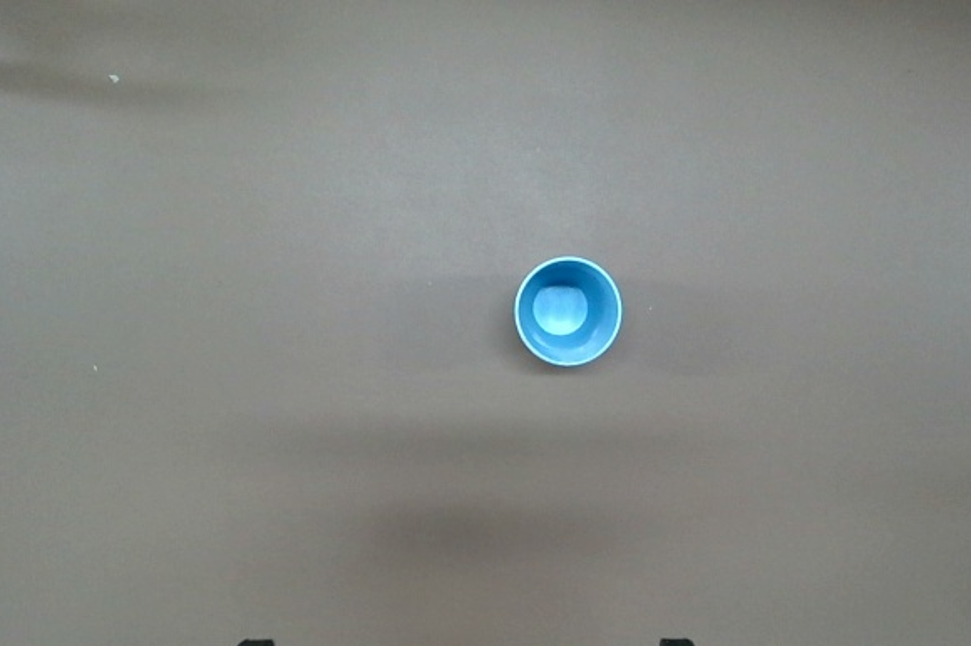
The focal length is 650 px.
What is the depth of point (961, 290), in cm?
58.3
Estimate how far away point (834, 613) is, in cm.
64.6
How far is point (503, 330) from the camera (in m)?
0.58
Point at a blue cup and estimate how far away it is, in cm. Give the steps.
Position in the image: (566, 310)
Endpoints: (530, 349), (607, 272)
Span in pixels = sqrt((607 - 530)^2 + (349 - 272)^2) = 109 px
True span ≈ 9.2 cm
Distance = focal length * true span / span in pixels = 650 * 9.2 / 109 = 54.9 cm
